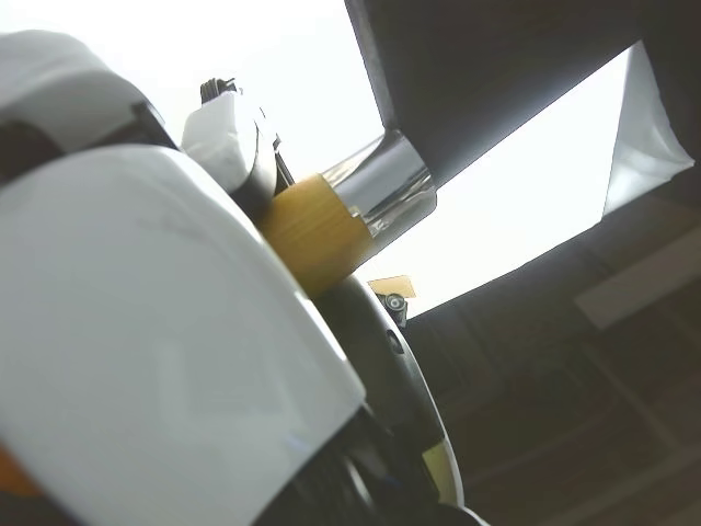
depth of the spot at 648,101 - 0.47 metres
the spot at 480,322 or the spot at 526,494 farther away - the spot at 480,322
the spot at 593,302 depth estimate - 1.63 metres
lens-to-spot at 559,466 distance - 1.61 metres
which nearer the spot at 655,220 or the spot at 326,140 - the spot at 326,140
